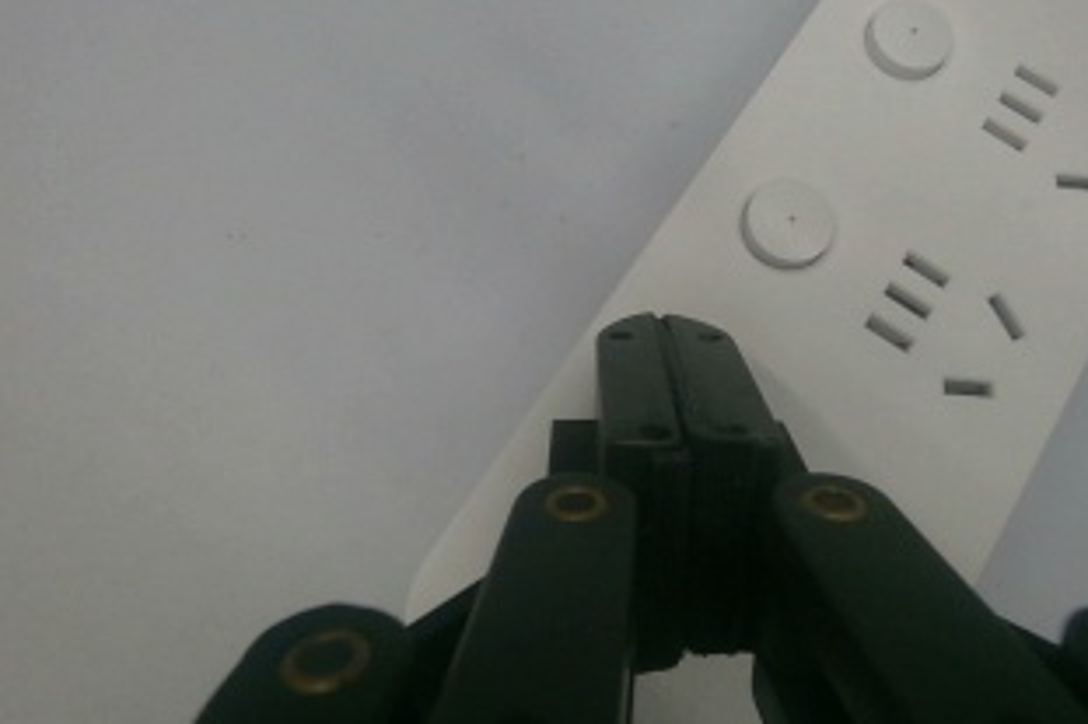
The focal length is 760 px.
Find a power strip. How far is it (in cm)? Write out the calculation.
Position in the image: (904, 232)
Endpoints: (708, 169), (1062, 408)
Span in pixels = sqrt((1062 - 708)**2 + (408 - 169)**2) = 427 px
Physical span ~ 6.5 cm
Distance = focal length * physical span / span in pixels = 760 * 6.5 / 427 = 11.6 cm
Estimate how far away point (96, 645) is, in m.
0.128
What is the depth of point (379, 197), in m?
0.153
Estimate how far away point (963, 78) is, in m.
0.130
